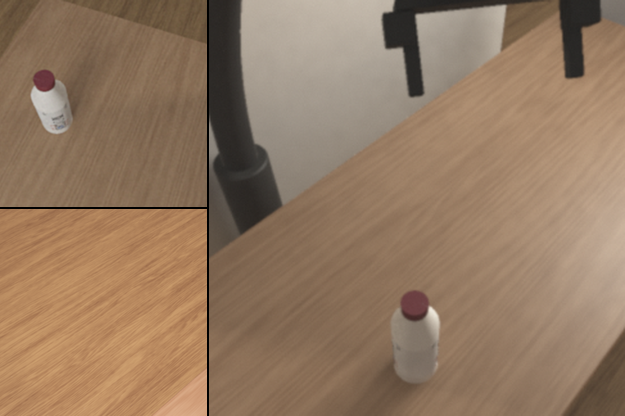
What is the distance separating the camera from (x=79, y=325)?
5.576 ft

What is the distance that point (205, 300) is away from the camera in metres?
1.661

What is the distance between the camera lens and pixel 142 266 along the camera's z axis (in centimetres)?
188.5

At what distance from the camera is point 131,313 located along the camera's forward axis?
1.690m

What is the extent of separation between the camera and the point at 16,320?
5.865 ft

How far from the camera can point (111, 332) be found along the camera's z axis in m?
1.638

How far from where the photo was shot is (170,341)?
1545mm
